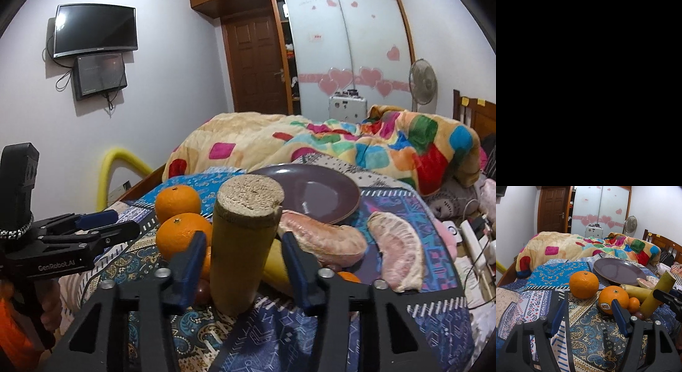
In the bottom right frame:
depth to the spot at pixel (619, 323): 80 millimeters.
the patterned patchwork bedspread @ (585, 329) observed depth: 134 millimeters.
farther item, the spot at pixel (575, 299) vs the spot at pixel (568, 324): The spot at pixel (575, 299).
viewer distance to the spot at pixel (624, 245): 848 millimeters.
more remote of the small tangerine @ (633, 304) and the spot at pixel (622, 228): The spot at pixel (622, 228).
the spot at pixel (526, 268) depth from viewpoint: 488 millimeters.
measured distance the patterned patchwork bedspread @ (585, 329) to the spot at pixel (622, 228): 2507 millimeters.
